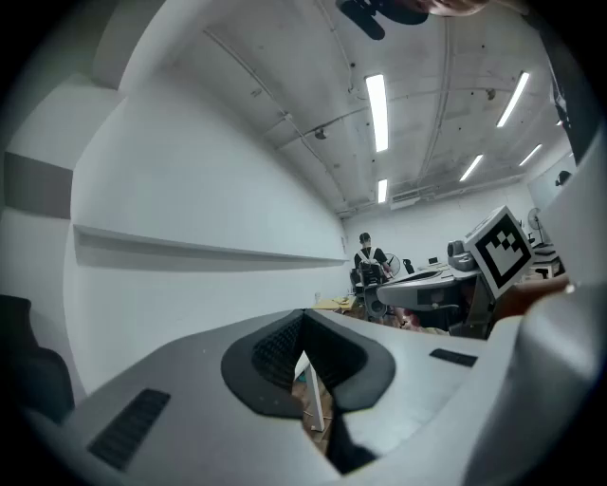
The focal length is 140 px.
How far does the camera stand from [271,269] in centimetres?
149.2

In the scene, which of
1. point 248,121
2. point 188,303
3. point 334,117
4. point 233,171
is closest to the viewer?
point 188,303

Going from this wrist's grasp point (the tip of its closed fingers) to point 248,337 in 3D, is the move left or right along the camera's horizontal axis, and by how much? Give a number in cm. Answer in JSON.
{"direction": "left", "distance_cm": 3.7}

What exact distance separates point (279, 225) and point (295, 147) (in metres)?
1.414

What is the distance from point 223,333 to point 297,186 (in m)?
2.387

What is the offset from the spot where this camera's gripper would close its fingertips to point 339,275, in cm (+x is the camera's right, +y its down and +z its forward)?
(89.5, 82.6, 337.3)

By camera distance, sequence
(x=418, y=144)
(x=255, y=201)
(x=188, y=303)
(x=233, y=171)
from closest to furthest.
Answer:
1. (x=188, y=303)
2. (x=233, y=171)
3. (x=255, y=201)
4. (x=418, y=144)

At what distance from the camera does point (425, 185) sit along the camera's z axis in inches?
131.70

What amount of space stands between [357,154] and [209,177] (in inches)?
105.96

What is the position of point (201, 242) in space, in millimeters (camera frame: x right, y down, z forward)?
(-605, 10, 751)

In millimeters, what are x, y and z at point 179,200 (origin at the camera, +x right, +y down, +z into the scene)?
(-717, -233, 666)

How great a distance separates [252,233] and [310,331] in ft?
3.780

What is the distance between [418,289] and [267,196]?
5.025 ft

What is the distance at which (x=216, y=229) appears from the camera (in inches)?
34.04

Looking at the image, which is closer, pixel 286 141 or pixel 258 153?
pixel 258 153

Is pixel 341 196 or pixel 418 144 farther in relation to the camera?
pixel 341 196

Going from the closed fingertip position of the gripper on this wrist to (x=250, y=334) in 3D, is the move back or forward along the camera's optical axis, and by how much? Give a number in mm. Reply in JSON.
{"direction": "back", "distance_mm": 40}

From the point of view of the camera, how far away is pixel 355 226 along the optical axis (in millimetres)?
4859

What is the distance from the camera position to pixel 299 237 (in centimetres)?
187.6

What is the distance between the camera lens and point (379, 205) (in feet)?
14.760

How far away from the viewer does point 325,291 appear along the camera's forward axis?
2.578 metres

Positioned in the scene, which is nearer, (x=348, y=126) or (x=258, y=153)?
(x=258, y=153)

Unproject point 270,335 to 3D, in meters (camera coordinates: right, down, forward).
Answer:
(-0.018, 0.054, 0.071)

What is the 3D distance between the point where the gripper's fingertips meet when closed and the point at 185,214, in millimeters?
924

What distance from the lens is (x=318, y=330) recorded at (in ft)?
0.281

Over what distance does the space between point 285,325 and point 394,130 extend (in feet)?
10.635

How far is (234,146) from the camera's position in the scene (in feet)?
3.805
